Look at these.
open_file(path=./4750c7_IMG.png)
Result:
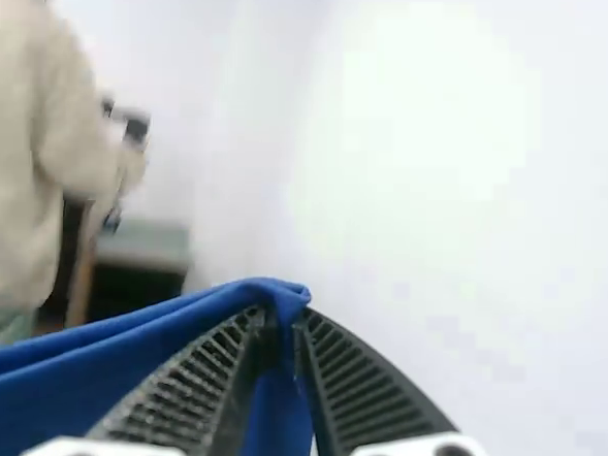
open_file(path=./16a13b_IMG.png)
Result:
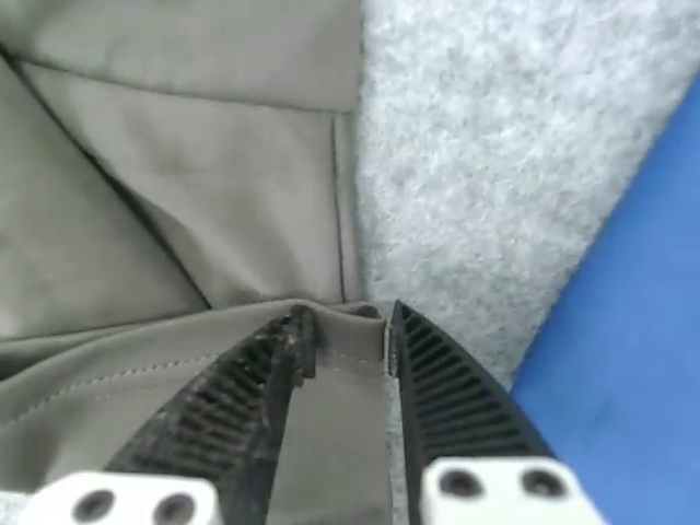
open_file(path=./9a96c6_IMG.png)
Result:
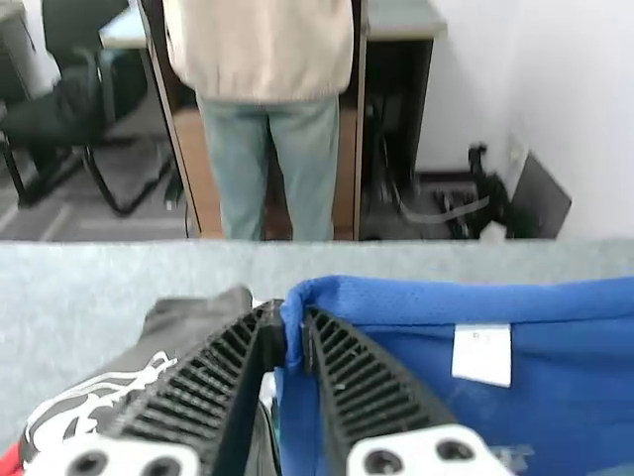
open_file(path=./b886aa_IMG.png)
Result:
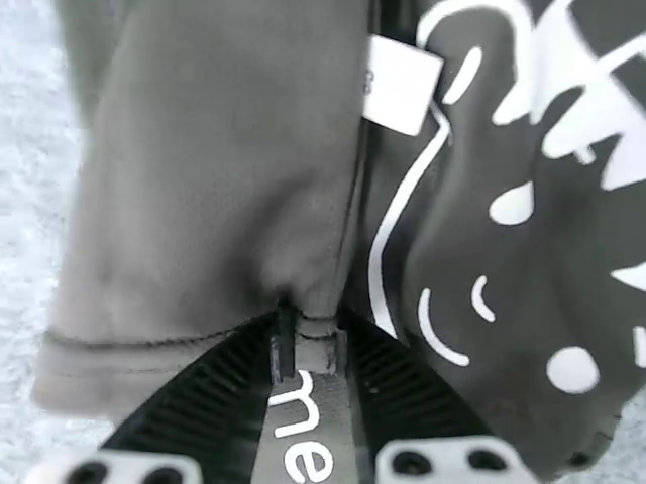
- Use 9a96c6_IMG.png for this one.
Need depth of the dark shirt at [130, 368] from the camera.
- approximately 16 inches
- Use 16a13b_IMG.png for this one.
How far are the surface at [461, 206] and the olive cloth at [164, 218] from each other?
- approximately 3 inches
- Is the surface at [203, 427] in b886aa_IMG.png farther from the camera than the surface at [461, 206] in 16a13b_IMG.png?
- no
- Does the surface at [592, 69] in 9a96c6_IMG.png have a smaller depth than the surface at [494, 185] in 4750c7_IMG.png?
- no
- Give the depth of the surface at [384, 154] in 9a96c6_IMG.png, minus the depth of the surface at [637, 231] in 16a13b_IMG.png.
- 74 inches
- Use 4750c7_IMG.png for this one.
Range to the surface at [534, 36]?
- approximately 17 inches
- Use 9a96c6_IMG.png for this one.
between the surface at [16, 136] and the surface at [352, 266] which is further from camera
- the surface at [16, 136]
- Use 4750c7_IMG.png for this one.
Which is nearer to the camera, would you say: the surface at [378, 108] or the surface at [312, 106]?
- the surface at [378, 108]
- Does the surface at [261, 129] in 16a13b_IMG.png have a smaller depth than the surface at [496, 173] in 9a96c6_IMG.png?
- yes
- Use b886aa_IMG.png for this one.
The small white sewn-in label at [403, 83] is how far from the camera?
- approximately 4 inches
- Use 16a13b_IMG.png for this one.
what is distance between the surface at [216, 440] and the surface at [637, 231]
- approximately 4 inches
